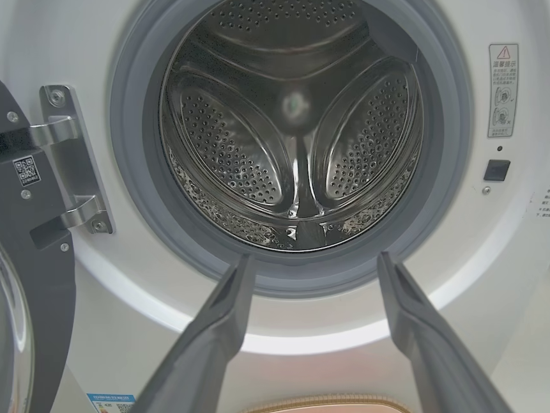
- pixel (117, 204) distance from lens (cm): 31.0
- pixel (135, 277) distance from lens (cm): 34.6
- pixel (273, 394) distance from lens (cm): 42.3
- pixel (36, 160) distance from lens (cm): 26.0
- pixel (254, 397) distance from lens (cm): 42.3
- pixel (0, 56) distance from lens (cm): 25.6
